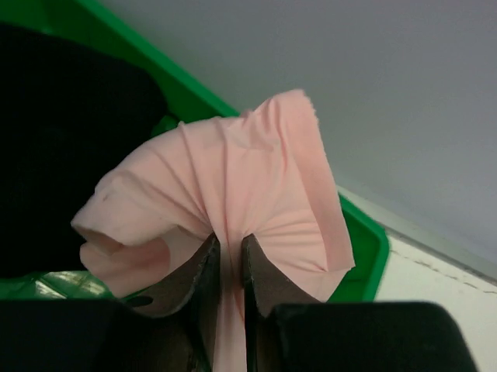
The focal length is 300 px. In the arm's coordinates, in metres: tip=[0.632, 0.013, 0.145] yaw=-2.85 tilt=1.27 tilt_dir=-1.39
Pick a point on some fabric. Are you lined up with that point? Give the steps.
Fabric: at (233, 174)
Where the gripper would land, going straight down: (236, 238)
Offset right in the picture ~ -0.009 m
Offset up in the picture ~ 0.023 m
Picture right, in the arm's axes = (cos(yaw), sin(yaw)) = (cos(-2.85), sin(-2.85)) = (-0.958, -0.287)
Picture up, in the arm's axes = (-sin(yaw), cos(yaw)) = (0.287, -0.958)
Move = offset right * picture right + offset up * picture up = -0.009 * (-0.958, -0.287) + 0.023 * (0.287, -0.958) = (0.015, -0.019) m
Target = tip + move = (0.632, 0.013) + (0.015, -0.019) = (0.647, -0.006) m
Length of the move = sqrt(0.015**2 + (-0.019)**2) = 0.024 m
Lined up (within 0.02 m)? 0.024 >= 0.02, so no
